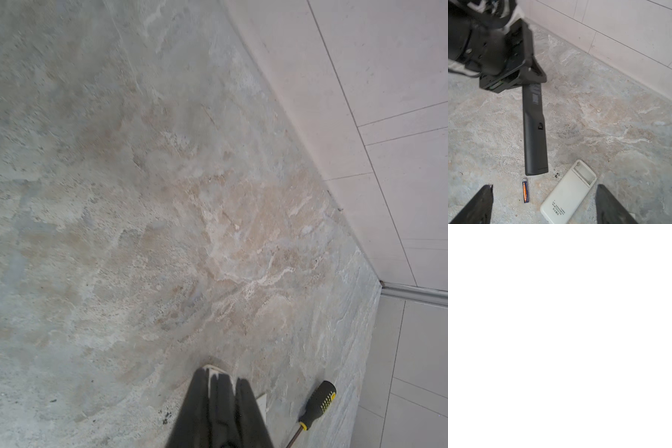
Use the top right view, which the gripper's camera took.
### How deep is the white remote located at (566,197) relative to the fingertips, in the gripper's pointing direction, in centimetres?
13.9 centimetres

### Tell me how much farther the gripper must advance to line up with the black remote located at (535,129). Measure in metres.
0.135 metres

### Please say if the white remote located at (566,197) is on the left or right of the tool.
right

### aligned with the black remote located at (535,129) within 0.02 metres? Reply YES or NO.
NO

